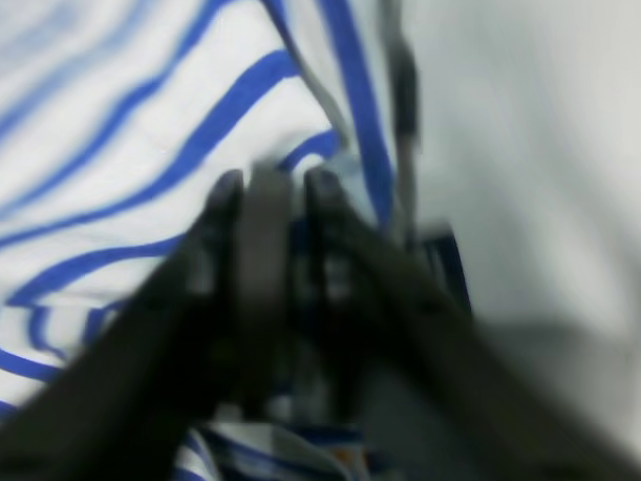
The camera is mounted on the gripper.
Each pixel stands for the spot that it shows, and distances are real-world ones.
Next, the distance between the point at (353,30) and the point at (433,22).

around 2 cm

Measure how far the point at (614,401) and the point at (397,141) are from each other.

around 8 cm

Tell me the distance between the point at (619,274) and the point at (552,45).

around 5 cm

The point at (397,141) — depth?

around 13 cm

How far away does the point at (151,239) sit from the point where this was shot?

around 15 cm

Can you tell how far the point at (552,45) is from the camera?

around 13 cm

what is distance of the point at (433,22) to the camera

around 14 cm

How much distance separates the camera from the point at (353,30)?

around 13 cm

